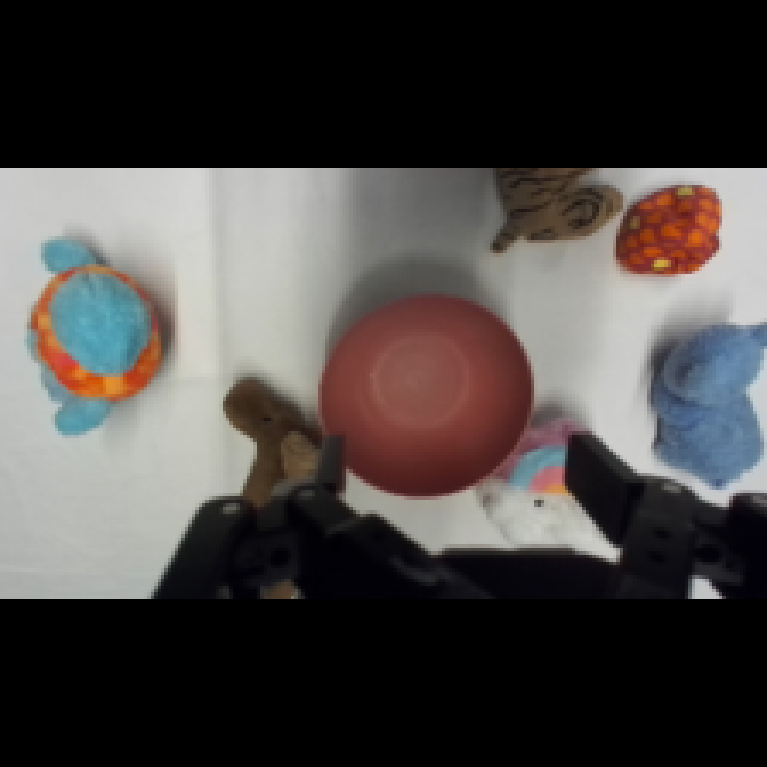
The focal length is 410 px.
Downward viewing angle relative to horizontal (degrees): 74
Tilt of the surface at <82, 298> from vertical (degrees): 75
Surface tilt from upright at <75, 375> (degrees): 82
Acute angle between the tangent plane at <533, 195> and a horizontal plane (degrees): 42
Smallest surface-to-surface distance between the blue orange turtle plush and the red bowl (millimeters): 143
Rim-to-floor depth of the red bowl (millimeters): 53
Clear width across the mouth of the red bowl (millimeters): 162
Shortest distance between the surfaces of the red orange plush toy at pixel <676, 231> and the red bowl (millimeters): 112
